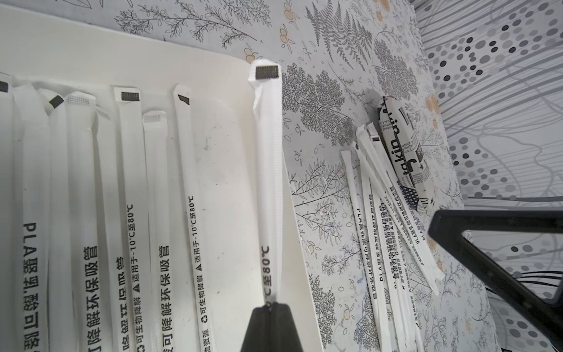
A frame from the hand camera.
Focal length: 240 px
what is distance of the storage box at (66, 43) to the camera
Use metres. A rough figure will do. 0.12
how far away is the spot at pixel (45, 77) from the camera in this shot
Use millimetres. 125
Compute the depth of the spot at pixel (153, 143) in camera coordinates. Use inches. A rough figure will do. 6
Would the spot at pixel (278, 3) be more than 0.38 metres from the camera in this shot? no
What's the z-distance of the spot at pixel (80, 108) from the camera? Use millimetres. 129
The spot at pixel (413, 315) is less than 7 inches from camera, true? no
